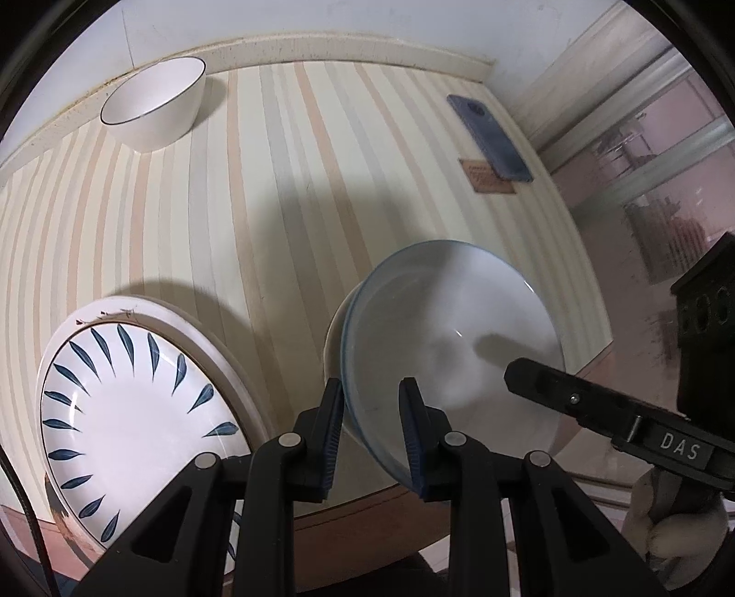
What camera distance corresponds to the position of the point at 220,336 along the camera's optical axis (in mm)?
184

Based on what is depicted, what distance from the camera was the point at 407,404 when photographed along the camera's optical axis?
93 millimetres

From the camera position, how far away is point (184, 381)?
0.144m

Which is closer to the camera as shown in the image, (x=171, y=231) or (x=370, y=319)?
(x=370, y=319)

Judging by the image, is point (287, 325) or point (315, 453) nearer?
point (315, 453)

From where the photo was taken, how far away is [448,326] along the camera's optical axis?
0.158m

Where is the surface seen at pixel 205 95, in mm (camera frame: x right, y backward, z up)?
(-193, -214, 254)

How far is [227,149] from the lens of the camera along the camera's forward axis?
0.212m

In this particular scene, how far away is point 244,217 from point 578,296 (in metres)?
0.399

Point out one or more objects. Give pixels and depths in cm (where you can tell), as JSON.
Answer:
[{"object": "blue phone", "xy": [489, 137], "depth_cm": 30.8}, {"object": "striped table", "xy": [257, 193], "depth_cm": 21.2}, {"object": "small white bowl", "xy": [155, 104]}, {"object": "blue-leaf plate", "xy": [133, 414]}, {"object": "brown label plaque", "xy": [487, 177], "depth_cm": 29.2}, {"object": "blue-rimmed spotted bowl", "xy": [453, 331], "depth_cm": 15.9}]

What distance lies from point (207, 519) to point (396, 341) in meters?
0.120

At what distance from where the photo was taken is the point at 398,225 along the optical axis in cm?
24.2

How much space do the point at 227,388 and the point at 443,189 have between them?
263mm

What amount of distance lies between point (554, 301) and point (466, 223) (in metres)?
0.145

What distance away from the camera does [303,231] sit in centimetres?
21.7

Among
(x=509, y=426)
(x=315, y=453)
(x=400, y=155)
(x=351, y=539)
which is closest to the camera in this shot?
(x=315, y=453)

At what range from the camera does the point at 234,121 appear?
0.218 meters

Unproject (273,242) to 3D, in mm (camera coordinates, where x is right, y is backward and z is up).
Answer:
(-76, -208, 54)
